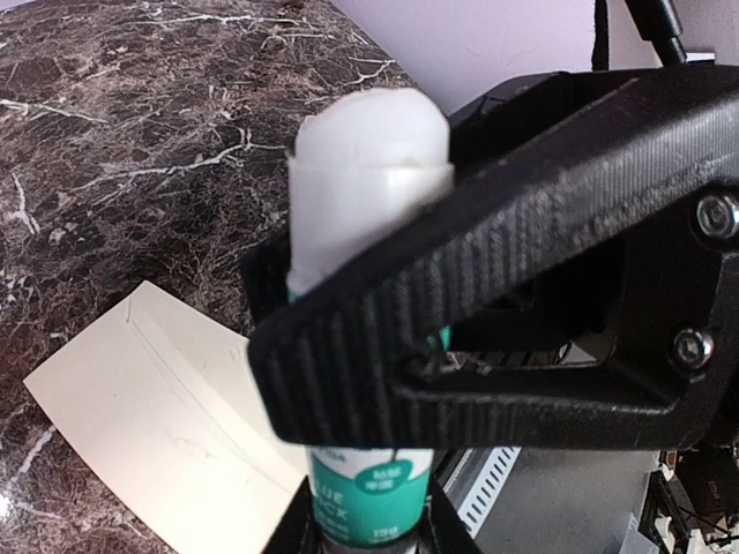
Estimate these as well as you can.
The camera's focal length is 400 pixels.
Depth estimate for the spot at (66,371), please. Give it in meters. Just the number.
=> 0.221
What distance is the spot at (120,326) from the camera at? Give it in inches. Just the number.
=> 10.1
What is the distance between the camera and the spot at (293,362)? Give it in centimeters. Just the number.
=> 4.1
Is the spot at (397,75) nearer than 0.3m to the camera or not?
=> no
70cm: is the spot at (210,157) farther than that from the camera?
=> no
